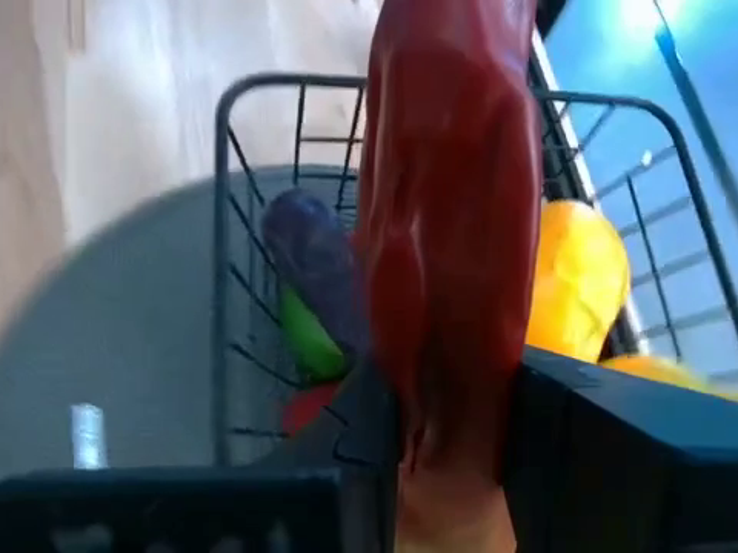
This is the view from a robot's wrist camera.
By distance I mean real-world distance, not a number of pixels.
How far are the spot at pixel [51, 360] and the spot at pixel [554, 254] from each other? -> 0.266 metres.
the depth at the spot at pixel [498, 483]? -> 0.081 metres.
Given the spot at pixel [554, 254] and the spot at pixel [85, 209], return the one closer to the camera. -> The spot at pixel [554, 254].
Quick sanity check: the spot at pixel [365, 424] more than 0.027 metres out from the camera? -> Yes.
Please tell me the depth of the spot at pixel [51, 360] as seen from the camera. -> 0.270 metres.
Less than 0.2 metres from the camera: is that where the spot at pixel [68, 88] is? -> No.
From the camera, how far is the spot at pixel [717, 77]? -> 1.776 metres.
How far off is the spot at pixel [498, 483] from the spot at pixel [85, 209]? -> 0.299 metres.
